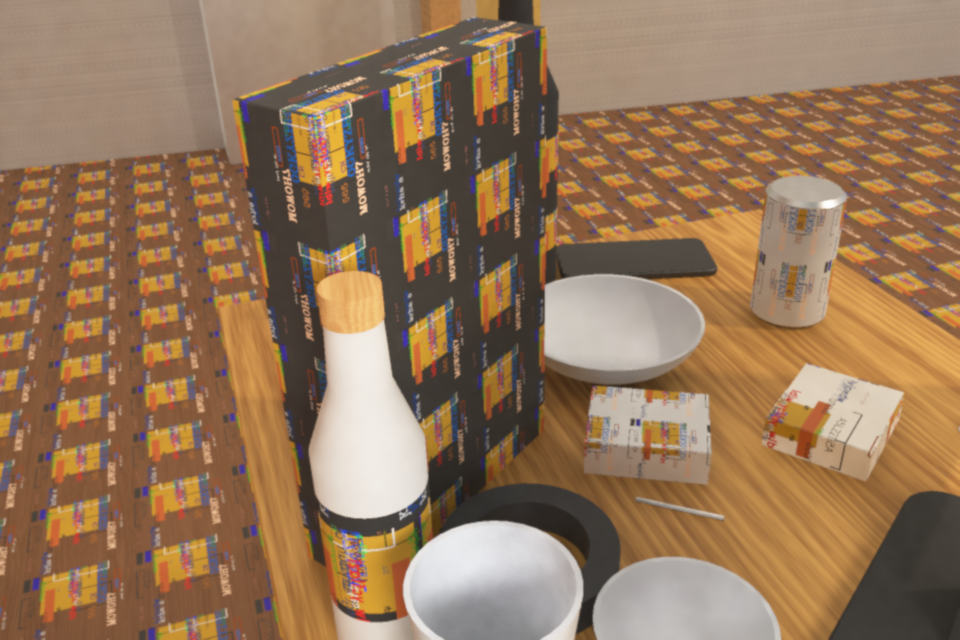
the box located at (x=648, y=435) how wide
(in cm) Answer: 8.6
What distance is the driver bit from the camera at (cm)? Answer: 62.8
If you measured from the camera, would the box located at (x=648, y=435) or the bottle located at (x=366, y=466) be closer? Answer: bottle
